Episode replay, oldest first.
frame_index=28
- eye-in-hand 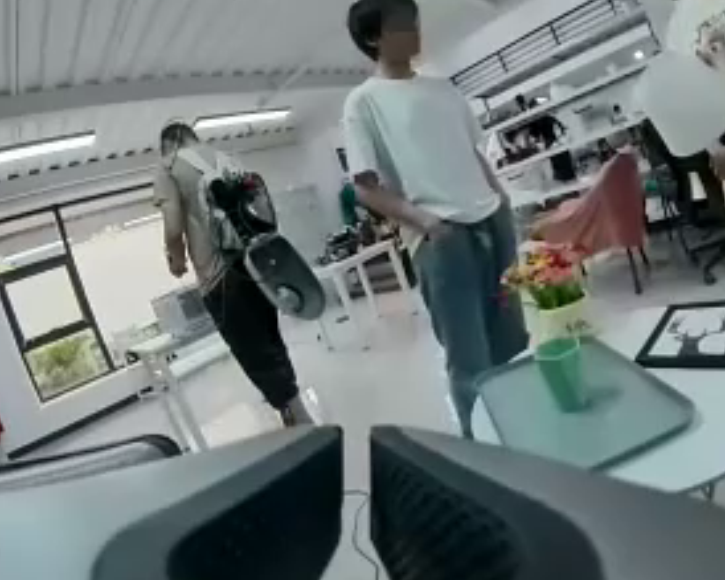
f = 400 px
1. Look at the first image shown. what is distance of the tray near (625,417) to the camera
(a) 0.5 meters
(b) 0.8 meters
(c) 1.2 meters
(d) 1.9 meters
a
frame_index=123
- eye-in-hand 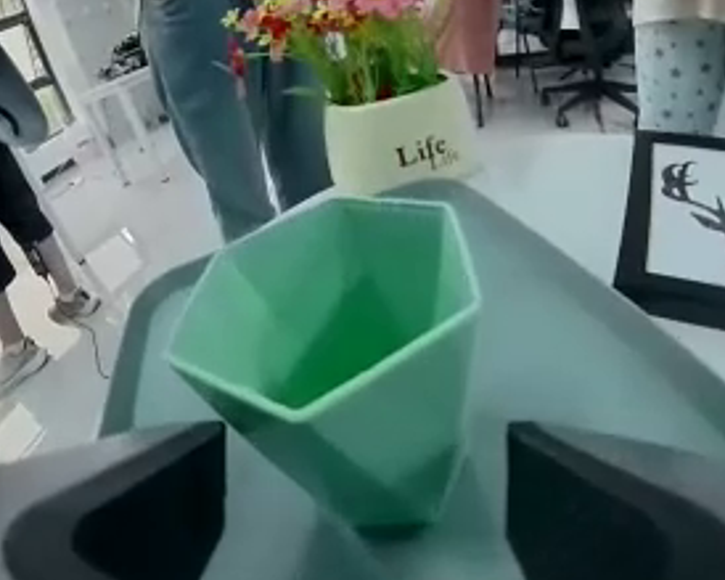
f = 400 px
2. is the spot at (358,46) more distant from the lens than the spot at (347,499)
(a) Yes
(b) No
a
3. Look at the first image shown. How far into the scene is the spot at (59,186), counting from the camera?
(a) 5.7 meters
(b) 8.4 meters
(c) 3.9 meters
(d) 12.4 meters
c
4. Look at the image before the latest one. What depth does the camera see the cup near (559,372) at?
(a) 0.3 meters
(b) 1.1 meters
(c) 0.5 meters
c
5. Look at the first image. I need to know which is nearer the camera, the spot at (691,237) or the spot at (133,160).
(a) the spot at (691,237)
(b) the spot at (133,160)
a
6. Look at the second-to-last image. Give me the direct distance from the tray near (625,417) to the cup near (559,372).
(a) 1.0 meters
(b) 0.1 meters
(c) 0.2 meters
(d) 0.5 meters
b
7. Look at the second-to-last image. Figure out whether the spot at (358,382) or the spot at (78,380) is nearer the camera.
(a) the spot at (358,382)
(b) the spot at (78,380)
a
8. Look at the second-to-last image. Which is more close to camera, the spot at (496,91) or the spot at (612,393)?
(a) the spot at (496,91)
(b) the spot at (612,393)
b
